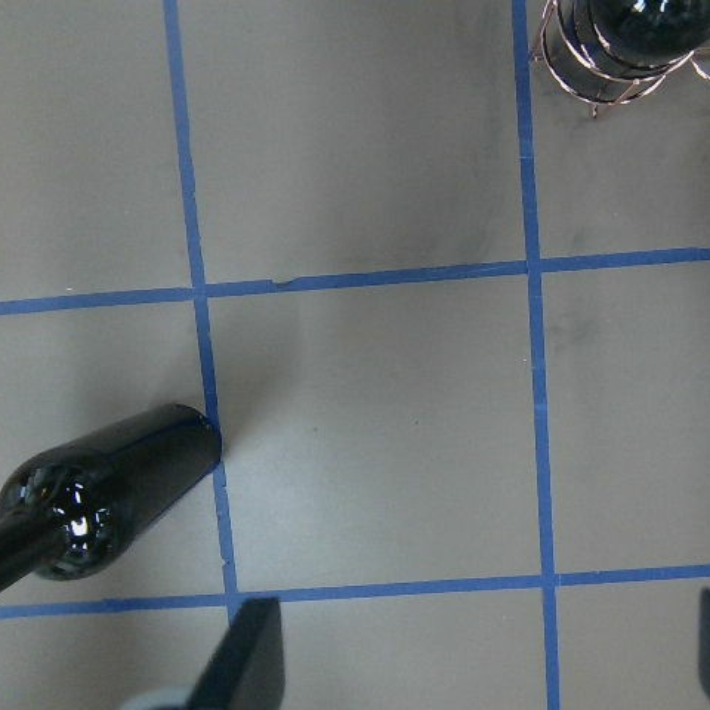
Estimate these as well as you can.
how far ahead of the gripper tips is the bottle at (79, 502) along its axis 19.0 cm
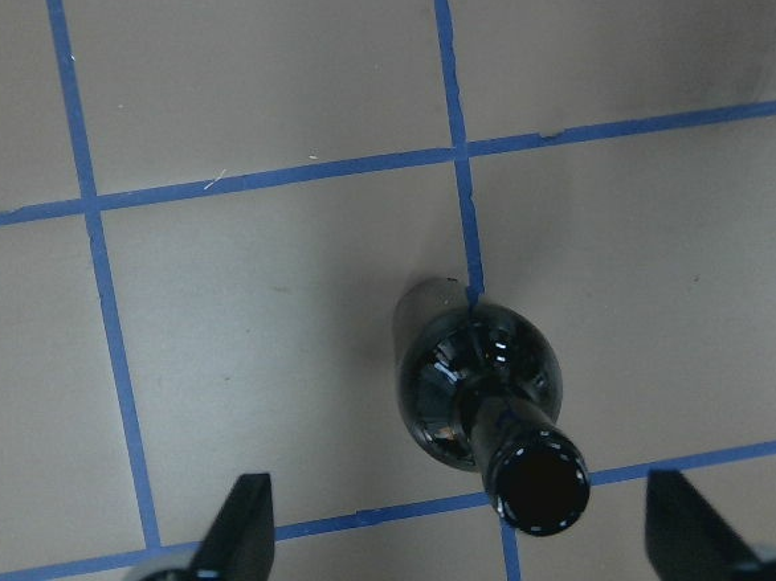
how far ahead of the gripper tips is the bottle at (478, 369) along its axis 8.1 cm
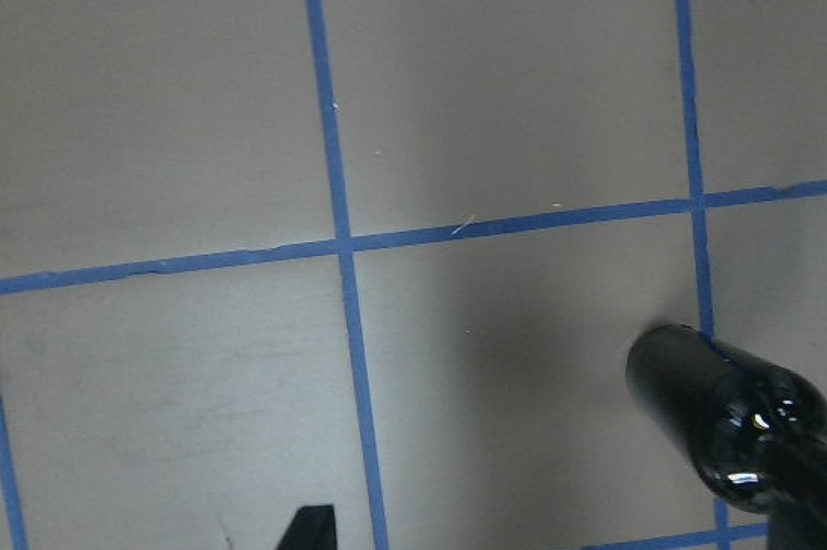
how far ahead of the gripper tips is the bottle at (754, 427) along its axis 15.6 cm
